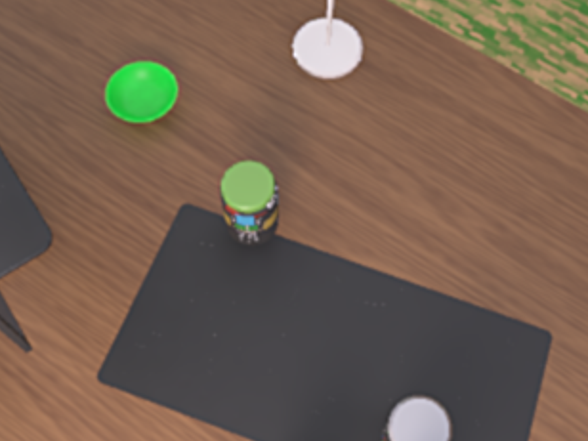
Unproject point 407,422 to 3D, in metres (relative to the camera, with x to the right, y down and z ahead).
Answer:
(0.133, 0.234, 0.989)

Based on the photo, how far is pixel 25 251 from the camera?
1182 millimetres

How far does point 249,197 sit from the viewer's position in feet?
3.541

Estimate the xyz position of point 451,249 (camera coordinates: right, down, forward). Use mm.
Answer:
(226, 41, 1188)

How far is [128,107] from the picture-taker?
1.274 metres

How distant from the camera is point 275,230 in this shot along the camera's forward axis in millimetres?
1189

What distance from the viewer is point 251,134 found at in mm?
1261

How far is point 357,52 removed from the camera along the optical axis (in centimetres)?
129.6

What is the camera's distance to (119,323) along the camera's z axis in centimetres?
115.2

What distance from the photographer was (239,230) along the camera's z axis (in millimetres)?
1140

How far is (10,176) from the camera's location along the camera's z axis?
1225 mm
